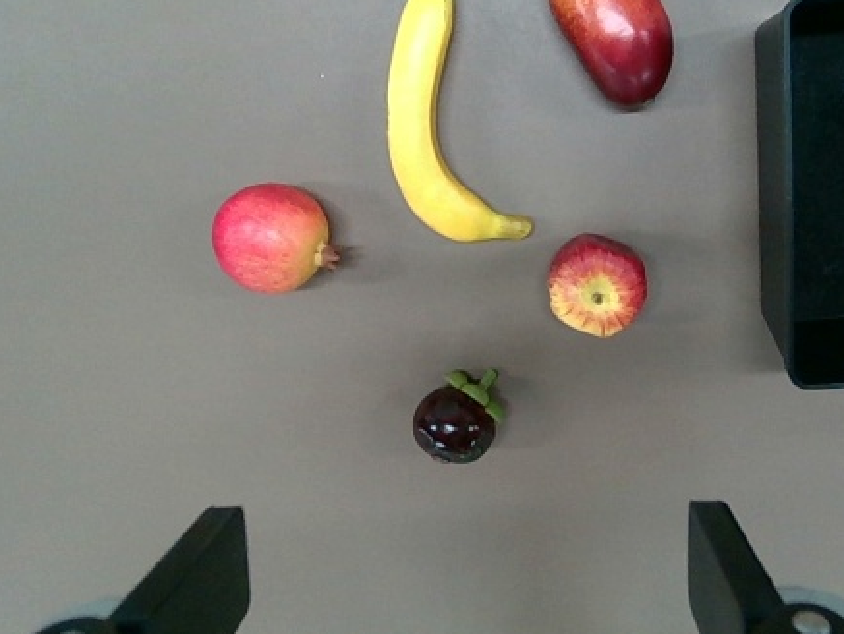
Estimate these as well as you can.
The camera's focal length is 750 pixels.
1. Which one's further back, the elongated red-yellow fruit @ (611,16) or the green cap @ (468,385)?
It's the green cap.
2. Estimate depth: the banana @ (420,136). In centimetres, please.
About 50.5 centimetres.
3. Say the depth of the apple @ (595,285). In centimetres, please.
50.0 centimetres or so.
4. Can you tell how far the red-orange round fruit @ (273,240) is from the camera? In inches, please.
Looks like 19.6 inches.
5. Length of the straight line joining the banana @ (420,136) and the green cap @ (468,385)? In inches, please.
approx 7.4 inches
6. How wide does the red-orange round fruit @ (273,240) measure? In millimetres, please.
Maybe 79 millimetres.
